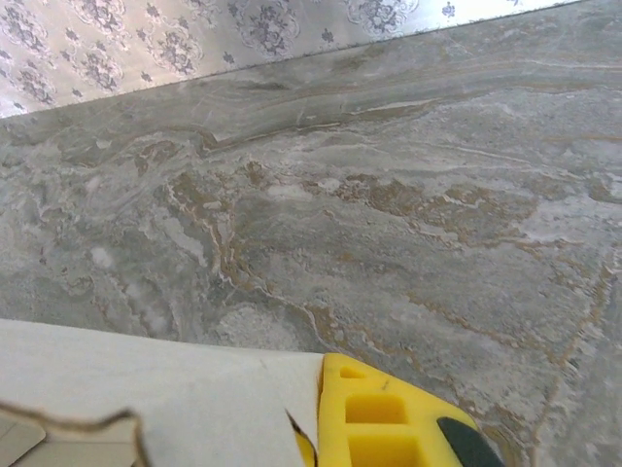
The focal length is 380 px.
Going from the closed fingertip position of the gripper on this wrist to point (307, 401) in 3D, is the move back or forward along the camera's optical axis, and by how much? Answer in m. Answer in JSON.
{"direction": "back", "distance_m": 0.022}

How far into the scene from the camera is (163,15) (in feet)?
1.297

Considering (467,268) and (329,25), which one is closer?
(467,268)

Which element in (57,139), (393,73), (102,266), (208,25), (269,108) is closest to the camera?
(102,266)

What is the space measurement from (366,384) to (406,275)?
5.50 inches

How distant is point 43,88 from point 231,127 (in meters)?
0.336

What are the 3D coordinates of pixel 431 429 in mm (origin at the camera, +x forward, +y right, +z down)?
(60, 19, 31)

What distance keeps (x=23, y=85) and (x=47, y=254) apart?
32.9 cm

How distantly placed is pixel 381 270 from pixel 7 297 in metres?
0.299

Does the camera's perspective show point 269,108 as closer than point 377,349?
No

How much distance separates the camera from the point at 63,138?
1.502 ft

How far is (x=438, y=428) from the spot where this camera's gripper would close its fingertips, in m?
0.039

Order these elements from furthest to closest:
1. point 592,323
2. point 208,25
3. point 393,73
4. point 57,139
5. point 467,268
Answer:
1. point 57,139
2. point 208,25
3. point 393,73
4. point 467,268
5. point 592,323

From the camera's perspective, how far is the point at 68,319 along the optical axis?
0.266 m

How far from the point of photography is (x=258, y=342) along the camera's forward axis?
211 millimetres

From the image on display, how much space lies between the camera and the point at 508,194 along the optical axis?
0.728 feet

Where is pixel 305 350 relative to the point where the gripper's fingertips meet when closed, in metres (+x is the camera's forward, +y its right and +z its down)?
(0.107, -0.005, 0.026)

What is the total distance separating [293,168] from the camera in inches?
11.57

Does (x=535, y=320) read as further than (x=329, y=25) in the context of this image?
No

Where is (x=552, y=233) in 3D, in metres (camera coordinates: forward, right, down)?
(0.199, 0.127, 0.000)

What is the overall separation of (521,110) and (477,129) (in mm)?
33

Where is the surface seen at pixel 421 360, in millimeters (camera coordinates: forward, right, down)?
(180, 52, 60)

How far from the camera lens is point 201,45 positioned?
0.416 metres

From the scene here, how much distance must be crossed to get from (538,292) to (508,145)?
0.107 metres

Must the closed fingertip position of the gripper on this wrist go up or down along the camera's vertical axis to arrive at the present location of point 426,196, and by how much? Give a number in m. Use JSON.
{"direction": "up", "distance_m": 0.059}

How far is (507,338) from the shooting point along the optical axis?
0.174m

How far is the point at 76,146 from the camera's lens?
0.433 m
